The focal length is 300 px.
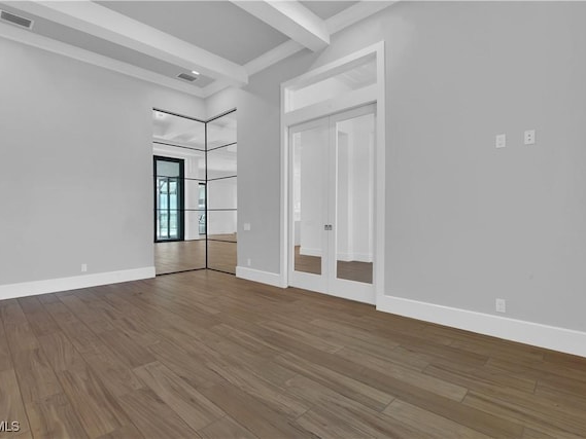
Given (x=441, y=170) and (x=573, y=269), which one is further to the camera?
(x=441, y=170)

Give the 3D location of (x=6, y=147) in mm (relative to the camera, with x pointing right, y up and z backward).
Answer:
(-3772, 949, -3689)

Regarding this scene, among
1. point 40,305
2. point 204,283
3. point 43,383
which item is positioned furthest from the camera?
point 204,283

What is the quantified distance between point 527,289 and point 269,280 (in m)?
3.18

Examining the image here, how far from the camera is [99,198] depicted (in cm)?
451

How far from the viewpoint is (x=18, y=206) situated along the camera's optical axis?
149 inches

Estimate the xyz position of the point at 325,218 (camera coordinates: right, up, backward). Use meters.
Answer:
(0.45, 0.02, -4.15)

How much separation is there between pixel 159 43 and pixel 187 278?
3.59m

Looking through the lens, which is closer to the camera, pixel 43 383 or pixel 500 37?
pixel 43 383

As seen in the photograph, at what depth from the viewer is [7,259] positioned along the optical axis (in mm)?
3694

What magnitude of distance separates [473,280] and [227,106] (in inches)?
186

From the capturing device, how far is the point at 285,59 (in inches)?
175

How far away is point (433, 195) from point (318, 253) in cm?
177

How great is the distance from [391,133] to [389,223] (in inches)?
39.9

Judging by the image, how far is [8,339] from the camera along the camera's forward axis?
250cm

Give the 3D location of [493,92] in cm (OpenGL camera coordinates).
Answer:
(180, 115, -276)

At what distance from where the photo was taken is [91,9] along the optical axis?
3.27m

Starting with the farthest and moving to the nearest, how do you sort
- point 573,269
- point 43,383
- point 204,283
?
point 204,283 > point 573,269 > point 43,383

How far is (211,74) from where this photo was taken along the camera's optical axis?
4705 mm

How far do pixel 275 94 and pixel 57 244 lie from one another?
393 cm

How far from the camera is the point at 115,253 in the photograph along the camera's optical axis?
4.68m

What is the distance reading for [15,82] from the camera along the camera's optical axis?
377 centimetres
